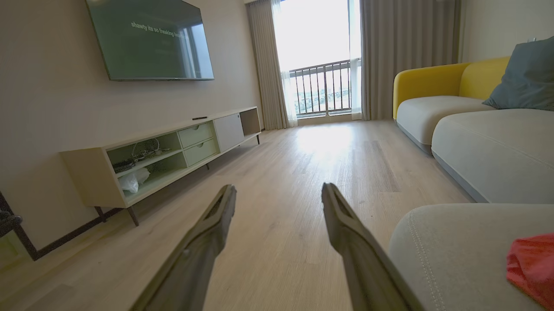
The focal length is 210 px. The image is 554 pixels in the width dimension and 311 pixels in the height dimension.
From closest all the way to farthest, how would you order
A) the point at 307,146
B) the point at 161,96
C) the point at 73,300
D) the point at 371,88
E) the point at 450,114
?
the point at 73,300 → the point at 450,114 → the point at 161,96 → the point at 307,146 → the point at 371,88

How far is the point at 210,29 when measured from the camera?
2.537m

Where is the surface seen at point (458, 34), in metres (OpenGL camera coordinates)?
(2.479, 1.654, -2.814)

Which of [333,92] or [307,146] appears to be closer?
[307,146]

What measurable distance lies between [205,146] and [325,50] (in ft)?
8.888

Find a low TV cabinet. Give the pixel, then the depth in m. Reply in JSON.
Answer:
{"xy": [172, 151], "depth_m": 1.541}

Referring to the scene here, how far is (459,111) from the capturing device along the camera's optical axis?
4.695 ft

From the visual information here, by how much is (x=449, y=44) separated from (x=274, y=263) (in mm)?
3721

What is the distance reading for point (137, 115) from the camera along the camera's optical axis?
165.5 centimetres

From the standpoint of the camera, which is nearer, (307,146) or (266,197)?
(266,197)

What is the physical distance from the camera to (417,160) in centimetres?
158.0

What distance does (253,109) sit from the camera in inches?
107.75

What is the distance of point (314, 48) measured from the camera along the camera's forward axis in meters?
3.535

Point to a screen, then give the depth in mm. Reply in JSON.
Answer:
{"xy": [152, 38], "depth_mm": 1684}

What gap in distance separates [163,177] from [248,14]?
3.108m

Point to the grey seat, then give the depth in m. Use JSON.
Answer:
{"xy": [454, 251], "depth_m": 0.333}

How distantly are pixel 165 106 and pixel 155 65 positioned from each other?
1.125 ft

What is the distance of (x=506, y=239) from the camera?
0.320m

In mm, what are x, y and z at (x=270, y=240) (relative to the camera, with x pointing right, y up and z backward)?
(-27, -390, -986)

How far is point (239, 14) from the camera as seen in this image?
3.218 meters
